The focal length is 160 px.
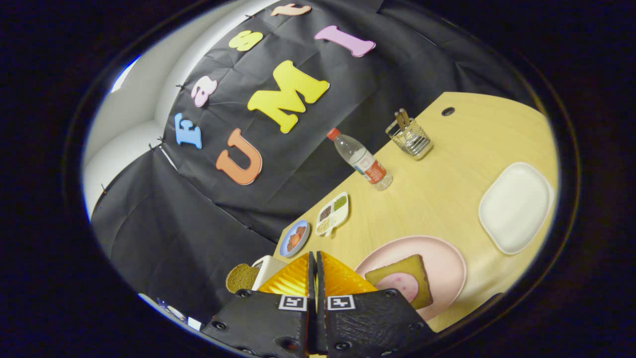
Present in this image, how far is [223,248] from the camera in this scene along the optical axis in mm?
768

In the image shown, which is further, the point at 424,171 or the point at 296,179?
the point at 296,179

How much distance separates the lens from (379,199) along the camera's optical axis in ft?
1.428

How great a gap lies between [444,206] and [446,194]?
3.2 cm

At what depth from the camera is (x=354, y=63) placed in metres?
0.550

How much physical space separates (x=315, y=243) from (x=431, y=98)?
94.9 centimetres

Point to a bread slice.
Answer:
(241, 277)

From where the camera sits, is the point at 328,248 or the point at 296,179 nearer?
the point at 328,248

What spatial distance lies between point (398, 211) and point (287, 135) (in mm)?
662

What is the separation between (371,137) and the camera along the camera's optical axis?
2.387 ft

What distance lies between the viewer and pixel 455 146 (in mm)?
289

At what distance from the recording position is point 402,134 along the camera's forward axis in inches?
14.15

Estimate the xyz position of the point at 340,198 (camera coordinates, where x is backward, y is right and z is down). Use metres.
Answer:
(-0.615, 0.067, 0.075)

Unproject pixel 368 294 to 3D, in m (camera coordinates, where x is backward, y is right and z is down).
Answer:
(-0.065, 0.026, 0.073)

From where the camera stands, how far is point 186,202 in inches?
29.89

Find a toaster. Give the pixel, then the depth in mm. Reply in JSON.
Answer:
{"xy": [268, 268], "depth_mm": 255}

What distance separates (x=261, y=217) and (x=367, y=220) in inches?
31.18

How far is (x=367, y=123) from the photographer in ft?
2.284
